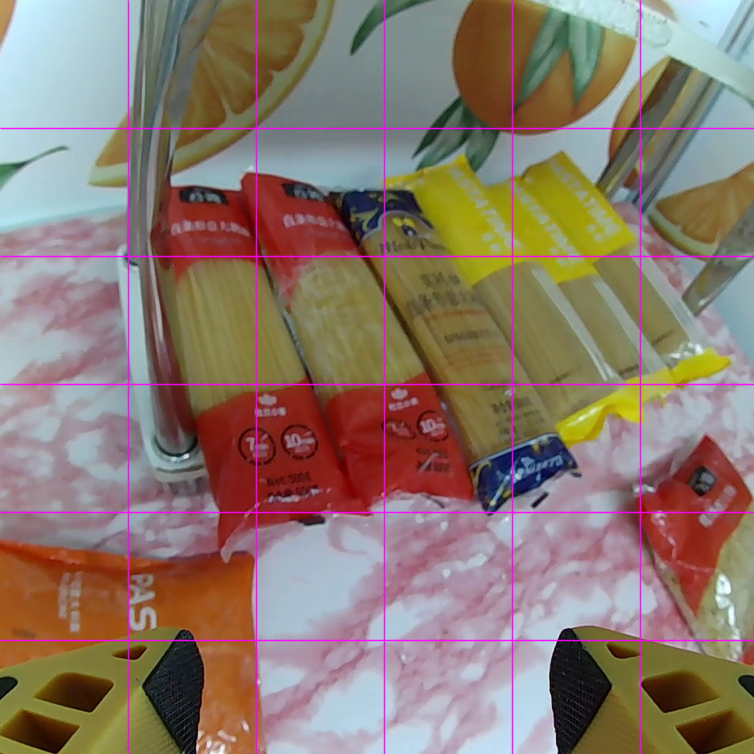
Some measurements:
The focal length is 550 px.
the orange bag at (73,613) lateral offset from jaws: 6 in to the left
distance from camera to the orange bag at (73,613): 10 in
